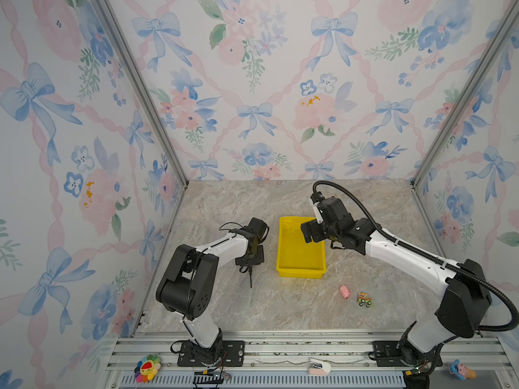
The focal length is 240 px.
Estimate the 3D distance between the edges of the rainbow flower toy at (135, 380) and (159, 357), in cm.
7.8
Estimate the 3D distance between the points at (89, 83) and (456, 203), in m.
1.30
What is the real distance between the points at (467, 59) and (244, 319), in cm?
116.3
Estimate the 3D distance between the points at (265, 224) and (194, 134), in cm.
55.0
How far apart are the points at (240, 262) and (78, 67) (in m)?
0.71
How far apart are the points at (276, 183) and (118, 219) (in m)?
0.68
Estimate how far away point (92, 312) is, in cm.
67.0
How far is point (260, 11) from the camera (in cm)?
73.0
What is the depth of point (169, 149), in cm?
107.6
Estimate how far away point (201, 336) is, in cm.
59.6
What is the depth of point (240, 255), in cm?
66.9
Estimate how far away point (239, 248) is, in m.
0.65
